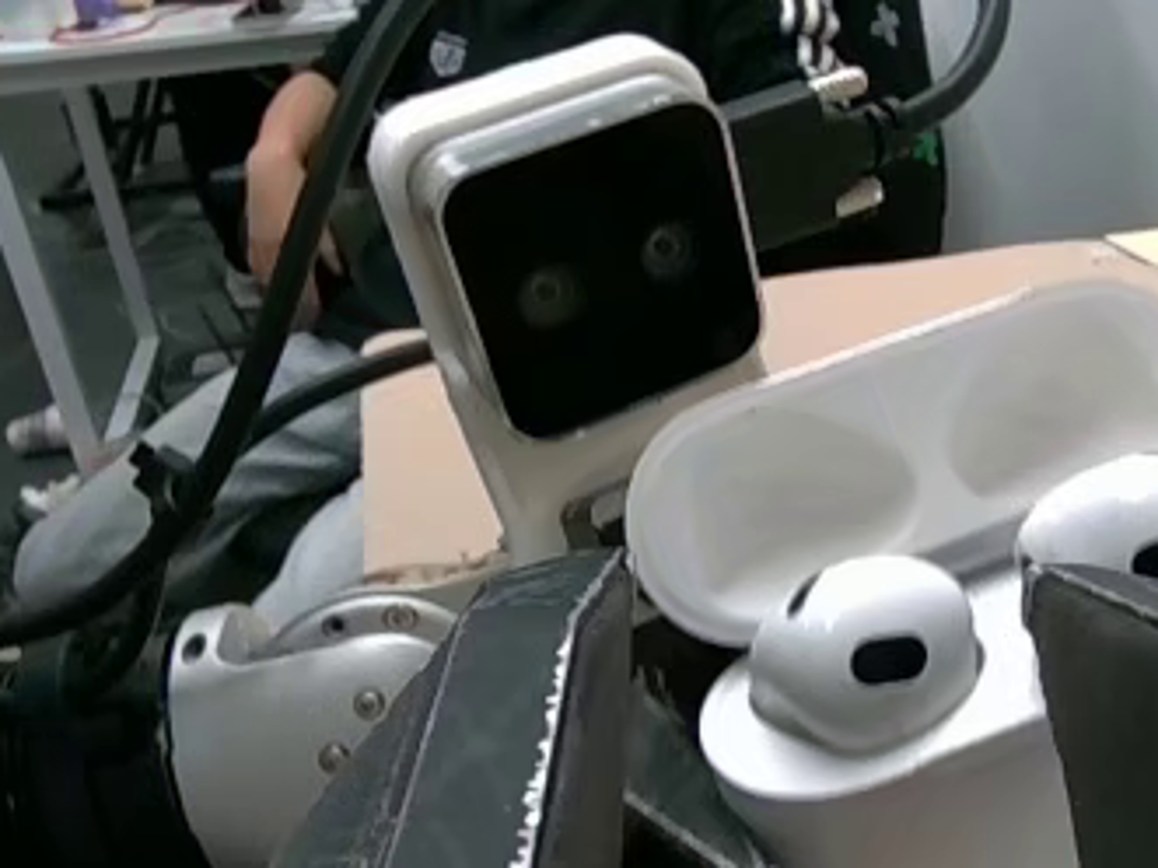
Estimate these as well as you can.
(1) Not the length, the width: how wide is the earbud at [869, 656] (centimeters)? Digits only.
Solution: 2.4
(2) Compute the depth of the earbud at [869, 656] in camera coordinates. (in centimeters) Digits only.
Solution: 14.2
